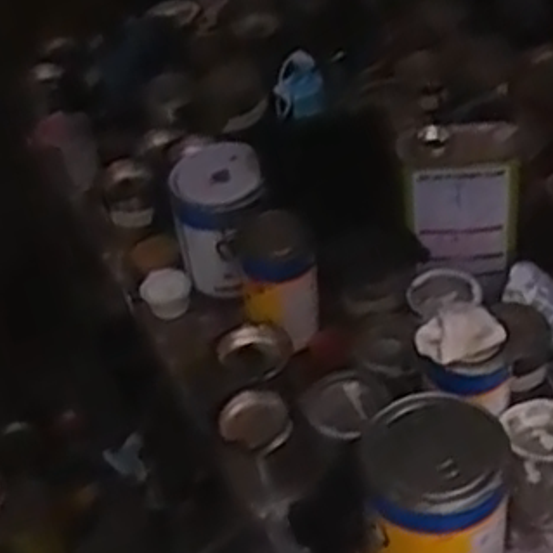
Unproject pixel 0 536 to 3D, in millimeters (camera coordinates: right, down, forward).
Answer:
(-460, 434, 1676)

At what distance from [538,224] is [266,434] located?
357 millimetres

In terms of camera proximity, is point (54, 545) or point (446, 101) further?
point (54, 545)

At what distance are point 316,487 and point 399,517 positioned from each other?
0.429 ft

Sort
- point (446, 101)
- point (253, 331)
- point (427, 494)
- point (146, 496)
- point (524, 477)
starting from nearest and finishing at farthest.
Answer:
point (427, 494)
point (524, 477)
point (253, 331)
point (446, 101)
point (146, 496)

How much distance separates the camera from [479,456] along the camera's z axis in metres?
0.691

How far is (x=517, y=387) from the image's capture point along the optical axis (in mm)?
832

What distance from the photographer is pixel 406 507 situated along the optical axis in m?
0.669

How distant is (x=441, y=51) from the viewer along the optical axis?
1.065 m

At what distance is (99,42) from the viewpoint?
1.270 m

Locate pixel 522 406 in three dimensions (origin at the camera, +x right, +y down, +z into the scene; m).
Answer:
(0.196, 0.104, 0.799)

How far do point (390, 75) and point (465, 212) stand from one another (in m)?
0.235

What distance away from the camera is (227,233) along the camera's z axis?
96.0 cm

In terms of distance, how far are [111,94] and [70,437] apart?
2.029ft

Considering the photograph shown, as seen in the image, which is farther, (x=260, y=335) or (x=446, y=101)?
(x=446, y=101)

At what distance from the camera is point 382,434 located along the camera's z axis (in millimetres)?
721

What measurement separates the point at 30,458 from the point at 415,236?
99.4 centimetres

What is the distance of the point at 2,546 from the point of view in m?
1.674

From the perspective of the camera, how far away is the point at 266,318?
2.979ft

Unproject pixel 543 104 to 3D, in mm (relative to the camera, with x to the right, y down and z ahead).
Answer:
(267, -172, 1004)

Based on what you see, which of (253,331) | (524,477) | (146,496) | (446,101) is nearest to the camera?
(524,477)

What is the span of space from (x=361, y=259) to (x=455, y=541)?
1.094 feet

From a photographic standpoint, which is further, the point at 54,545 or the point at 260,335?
the point at 54,545
